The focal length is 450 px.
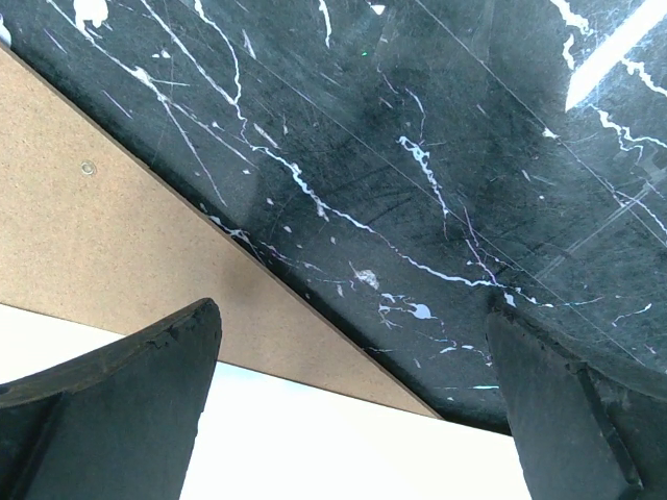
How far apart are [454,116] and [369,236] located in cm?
4.4

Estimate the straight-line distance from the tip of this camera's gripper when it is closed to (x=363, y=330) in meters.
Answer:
0.016

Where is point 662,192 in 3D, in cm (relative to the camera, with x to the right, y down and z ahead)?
(9.1, -1.6, 11.9)

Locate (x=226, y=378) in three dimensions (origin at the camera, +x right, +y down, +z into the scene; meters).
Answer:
(-0.042, 0.051, 0.180)

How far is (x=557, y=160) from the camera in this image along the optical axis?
12.0 cm

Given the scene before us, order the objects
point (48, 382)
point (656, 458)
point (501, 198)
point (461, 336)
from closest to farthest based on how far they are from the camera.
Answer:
point (656, 458), point (48, 382), point (501, 198), point (461, 336)

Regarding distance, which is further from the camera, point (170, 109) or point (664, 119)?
point (170, 109)

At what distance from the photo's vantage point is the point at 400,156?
12.7cm

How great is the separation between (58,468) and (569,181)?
0.131m

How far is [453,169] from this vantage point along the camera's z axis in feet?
0.414

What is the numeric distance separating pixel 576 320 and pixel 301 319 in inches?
3.64

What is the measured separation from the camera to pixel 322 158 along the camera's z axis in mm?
132

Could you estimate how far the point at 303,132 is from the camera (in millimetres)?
129

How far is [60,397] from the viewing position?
0.074 m

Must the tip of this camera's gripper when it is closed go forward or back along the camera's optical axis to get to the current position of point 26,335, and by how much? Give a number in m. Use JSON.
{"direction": "forward", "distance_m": 0.037}

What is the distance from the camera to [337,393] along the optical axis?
174mm

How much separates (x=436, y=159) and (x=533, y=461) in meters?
0.083

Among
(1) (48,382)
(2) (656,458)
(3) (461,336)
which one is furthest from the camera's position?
(3) (461,336)

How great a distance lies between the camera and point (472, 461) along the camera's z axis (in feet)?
0.600

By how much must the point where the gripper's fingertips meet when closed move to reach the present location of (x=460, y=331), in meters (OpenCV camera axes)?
(0.038, 0.009, 0.005)

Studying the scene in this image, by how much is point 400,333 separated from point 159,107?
4.15 inches

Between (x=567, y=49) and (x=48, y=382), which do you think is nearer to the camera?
(x=48, y=382)

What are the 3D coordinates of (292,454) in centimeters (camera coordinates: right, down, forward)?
(-1.8, 9.1, 19.9)

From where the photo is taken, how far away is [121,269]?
161mm

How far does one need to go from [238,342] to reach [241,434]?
0.054 m

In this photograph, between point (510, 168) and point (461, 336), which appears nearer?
point (510, 168)

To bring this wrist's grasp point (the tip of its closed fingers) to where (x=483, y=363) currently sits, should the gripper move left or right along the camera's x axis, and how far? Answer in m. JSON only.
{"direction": "right", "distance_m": 0.048}
